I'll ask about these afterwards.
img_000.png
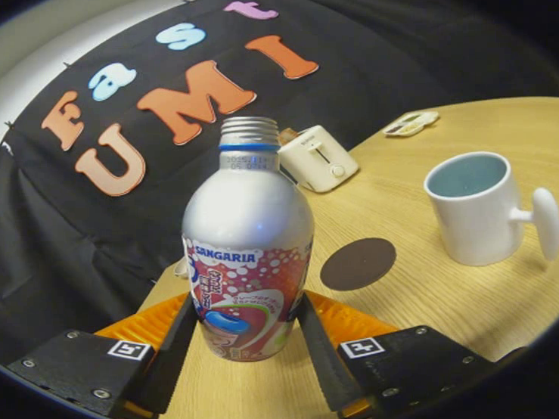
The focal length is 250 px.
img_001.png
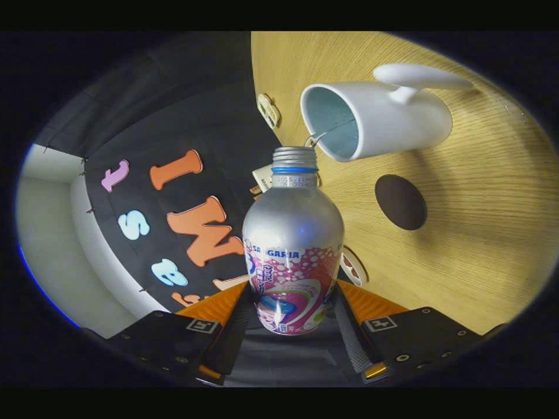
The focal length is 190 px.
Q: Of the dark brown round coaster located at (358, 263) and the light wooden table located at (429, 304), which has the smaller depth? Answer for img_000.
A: the light wooden table
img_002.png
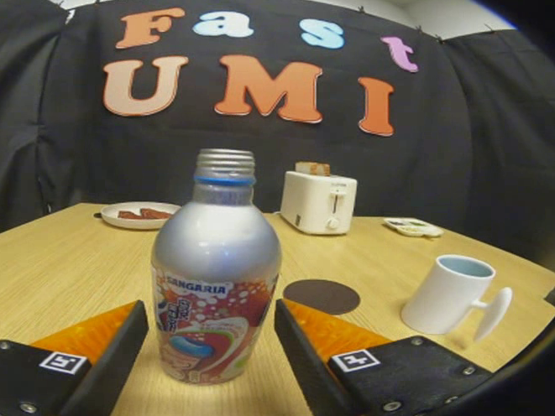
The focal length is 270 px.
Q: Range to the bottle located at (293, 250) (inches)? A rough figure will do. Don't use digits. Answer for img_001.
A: four inches
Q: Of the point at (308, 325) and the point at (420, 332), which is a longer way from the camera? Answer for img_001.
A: the point at (308, 325)
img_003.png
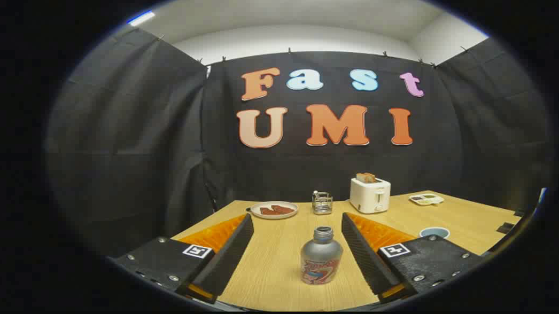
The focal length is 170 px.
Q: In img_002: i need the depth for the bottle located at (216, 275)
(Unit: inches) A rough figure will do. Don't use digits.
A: four inches
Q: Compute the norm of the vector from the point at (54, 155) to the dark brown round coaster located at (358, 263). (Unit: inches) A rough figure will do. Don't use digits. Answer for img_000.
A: forty-one inches
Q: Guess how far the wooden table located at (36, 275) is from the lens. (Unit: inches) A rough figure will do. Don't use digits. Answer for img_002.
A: nine inches
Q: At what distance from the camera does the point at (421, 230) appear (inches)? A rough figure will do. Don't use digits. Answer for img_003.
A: fourteen inches
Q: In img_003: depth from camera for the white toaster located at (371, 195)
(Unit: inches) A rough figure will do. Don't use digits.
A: twenty-three inches
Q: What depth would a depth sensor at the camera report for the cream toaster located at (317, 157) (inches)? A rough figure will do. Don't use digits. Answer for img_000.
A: eighteen inches
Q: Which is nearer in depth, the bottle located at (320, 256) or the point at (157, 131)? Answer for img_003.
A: the bottle located at (320, 256)
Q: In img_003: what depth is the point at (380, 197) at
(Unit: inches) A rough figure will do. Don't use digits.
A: twenty-three inches
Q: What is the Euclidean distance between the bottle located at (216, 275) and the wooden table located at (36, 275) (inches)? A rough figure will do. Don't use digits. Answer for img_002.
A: eleven inches
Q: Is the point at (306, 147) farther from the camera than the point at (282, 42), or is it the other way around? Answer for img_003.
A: the point at (282, 42)
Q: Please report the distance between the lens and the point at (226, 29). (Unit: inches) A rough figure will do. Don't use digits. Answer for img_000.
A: twenty-two inches
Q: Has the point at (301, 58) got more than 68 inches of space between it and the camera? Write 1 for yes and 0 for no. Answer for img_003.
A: 0
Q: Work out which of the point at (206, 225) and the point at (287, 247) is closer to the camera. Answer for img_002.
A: the point at (206, 225)
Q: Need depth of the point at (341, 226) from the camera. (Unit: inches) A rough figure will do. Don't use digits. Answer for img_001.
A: four inches
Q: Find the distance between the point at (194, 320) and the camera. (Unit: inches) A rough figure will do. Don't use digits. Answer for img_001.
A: three inches
